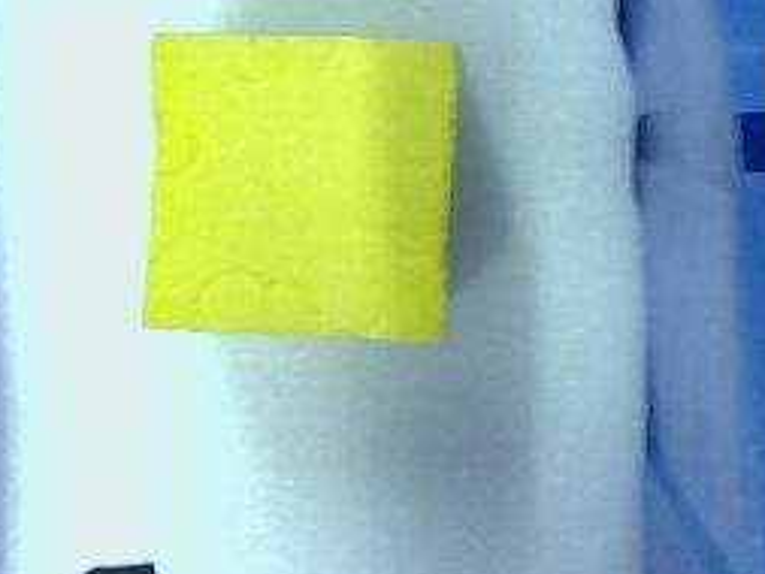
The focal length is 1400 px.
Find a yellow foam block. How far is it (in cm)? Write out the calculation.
Pixel: (303, 149)
Opposite edges: (156, 178), (449, 192)
Size in the image = sqrt((449 - 156)**2 + (192 - 178)**2) = 293 px
Actual size ~ 5.7 cm
Depth = focal length * actual size / size in the image = 1400 * 5.7 / 293 = 27.2 cm
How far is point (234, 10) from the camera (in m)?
0.33
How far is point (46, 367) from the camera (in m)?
0.33
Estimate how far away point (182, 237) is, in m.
0.27
